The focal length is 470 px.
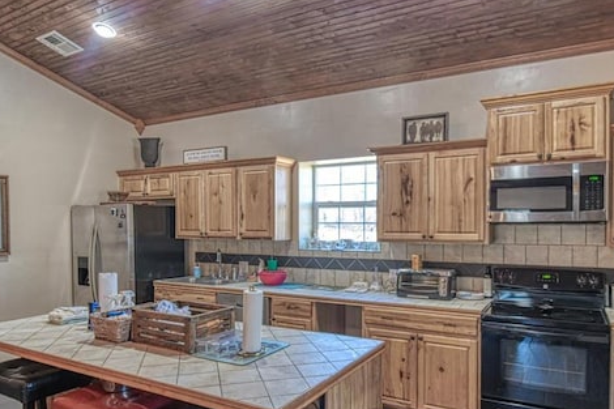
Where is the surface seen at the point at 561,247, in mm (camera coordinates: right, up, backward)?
(1927, -328, -3498)

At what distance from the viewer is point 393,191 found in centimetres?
390

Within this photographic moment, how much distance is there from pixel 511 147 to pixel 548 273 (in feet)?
3.28

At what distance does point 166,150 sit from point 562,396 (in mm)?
4796

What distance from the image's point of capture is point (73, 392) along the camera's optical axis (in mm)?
2173

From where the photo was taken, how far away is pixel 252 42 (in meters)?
4.03

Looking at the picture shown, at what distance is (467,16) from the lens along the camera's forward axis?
10.9 ft

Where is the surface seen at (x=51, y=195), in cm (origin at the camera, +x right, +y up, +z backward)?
(-273, 9, -504)

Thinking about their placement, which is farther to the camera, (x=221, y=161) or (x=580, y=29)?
(x=221, y=161)

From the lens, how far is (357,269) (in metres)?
4.38

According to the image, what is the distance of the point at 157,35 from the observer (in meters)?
4.16

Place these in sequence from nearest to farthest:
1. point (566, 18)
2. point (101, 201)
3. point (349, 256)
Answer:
point (566, 18) → point (349, 256) → point (101, 201)

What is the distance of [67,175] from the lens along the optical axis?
5207mm

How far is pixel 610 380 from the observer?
9.14 feet

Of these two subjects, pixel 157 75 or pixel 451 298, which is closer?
pixel 451 298

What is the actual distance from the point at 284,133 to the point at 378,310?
216 centimetres

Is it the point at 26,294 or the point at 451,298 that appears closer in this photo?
the point at 451,298

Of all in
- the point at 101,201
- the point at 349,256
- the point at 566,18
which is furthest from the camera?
the point at 101,201

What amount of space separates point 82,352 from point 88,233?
322 cm

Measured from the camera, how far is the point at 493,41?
11.6ft

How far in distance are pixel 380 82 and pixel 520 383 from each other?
2.70 meters

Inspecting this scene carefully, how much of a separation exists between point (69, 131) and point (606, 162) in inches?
202

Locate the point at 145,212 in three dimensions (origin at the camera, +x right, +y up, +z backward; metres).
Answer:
(-1.72, -0.09, -5.01)
